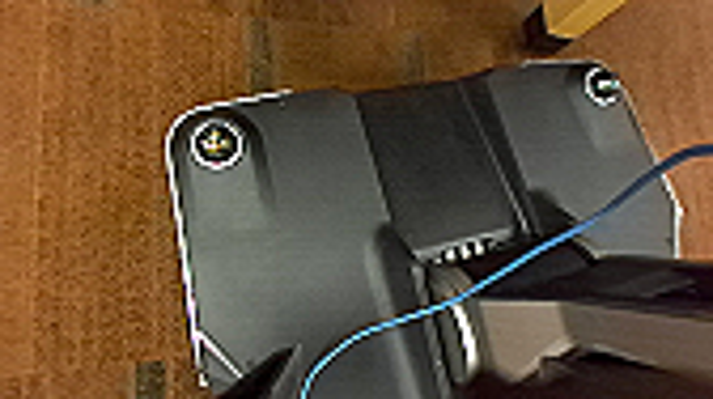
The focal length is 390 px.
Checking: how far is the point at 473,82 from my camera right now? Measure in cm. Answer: About 54.5 centimeters.
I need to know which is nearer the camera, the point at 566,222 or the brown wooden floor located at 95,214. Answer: Looks like the point at 566,222.
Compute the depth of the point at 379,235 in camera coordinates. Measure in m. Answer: 0.428 meters, roughly.
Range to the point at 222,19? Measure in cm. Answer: Close to 73.2 centimeters.
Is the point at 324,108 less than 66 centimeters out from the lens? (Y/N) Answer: Y
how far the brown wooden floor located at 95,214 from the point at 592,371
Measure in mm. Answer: Best guess: 715 millimeters.
